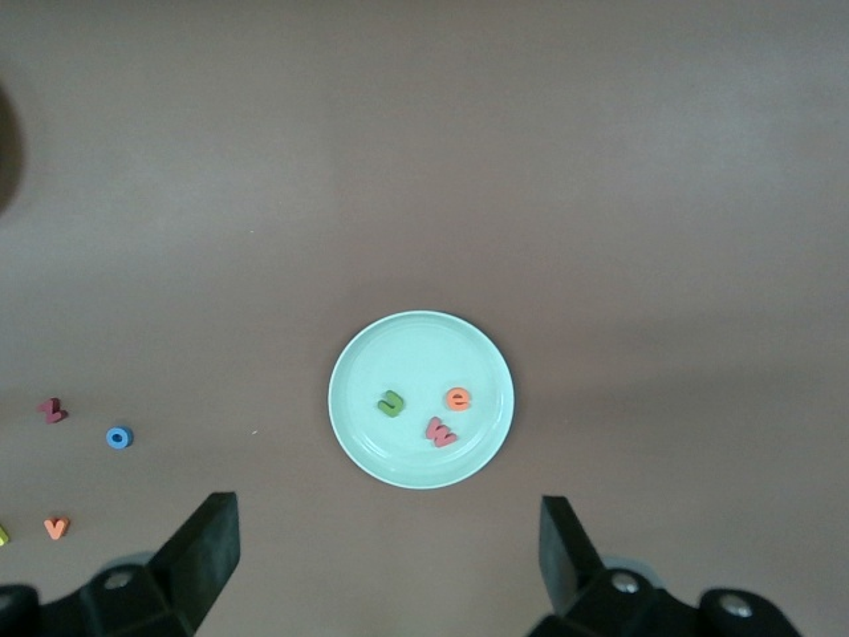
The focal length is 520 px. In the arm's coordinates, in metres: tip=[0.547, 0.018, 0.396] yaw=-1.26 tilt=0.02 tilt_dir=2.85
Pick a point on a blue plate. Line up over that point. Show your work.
Blue plate: at (414, 354)
Where the gripper would land: (418, 327)
Offset right in the picture ≈ -0.006 m
Offset up in the picture ≈ -0.031 m
Picture right, in the arm's axes = (cos(yaw), sin(yaw)) = (cos(-1.26), sin(-1.26)) = (0.306, -0.952)
Picture up, in the arm's axes = (-sin(yaw), cos(yaw)) = (0.952, 0.306)
Move = offset right × picture right + offset up × picture up = -0.006 × (0.306, -0.952) + (-0.031) × (0.952, 0.306) = (-0.031, -0.004) m
Target = tip + move = (0.547, 0.018) + (-0.031, -0.004) = (0.516, 0.014) m
Distance to move = √((-0.031)² + (-0.004)²) = 0.031 m
Lined up already (within 0.02 m)? 0.031 ≥ 0.02, so no
